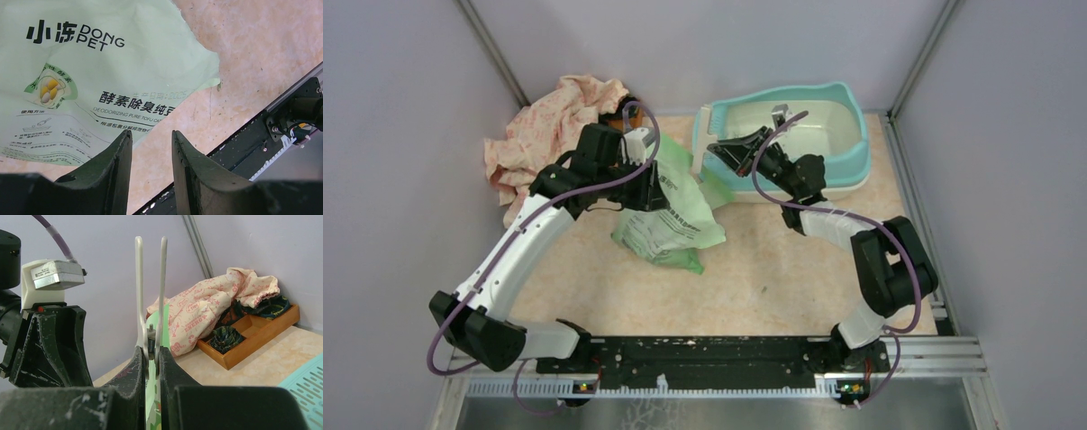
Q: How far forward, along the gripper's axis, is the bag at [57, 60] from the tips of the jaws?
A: 4.2 centimetres
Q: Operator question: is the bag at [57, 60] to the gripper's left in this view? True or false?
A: True
